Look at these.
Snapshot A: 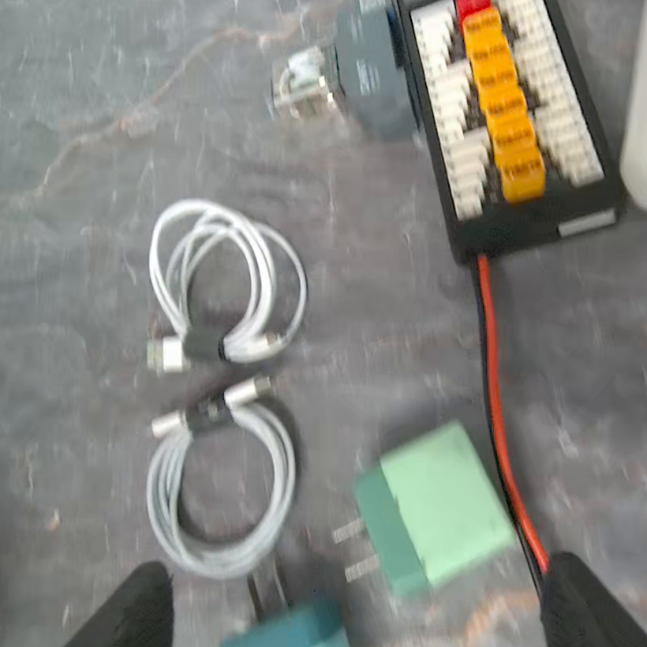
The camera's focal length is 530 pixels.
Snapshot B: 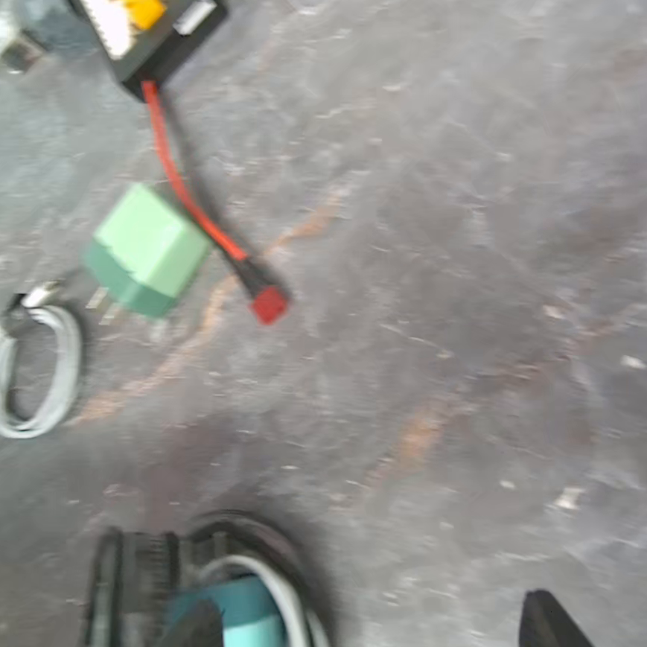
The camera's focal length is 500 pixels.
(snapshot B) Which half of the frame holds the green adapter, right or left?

left

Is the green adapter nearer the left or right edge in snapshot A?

right

